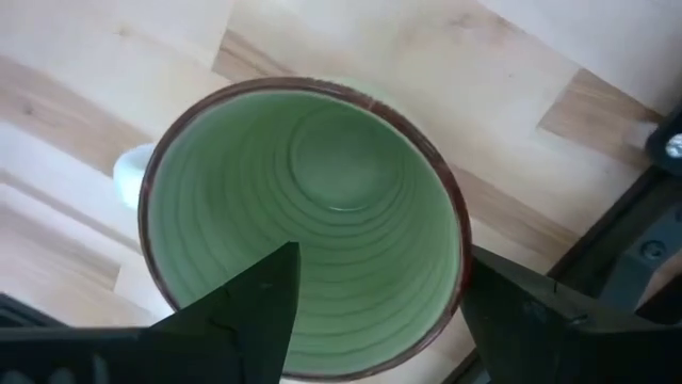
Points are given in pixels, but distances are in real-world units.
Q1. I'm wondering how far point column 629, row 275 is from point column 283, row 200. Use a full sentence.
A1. The 3D distance between point column 283, row 200 and point column 629, row 275 comes to 16.6 cm.

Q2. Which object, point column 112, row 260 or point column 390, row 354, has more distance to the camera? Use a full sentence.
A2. Checking point column 112, row 260 against point column 390, row 354, the farther from the camera turns out to be point column 112, row 260.

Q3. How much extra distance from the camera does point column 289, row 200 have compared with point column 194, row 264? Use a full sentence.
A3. With point column 194, row 264 set to zero depth, point column 289, row 200 sits at 4.8 cm.

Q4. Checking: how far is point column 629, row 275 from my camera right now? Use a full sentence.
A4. From the viewpoint of this photo, point column 629, row 275 is 16.2 cm away.

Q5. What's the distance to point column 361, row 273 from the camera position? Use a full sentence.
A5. Seen from the camera, point column 361, row 273 lies at a depth of 13.4 cm.

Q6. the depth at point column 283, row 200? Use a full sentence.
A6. The camera is separated from point column 283, row 200 by 15.5 cm.

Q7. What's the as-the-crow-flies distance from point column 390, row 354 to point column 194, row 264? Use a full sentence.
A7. The actual distance between point column 390, row 354 and point column 194, row 264 is close to 6.6 cm.

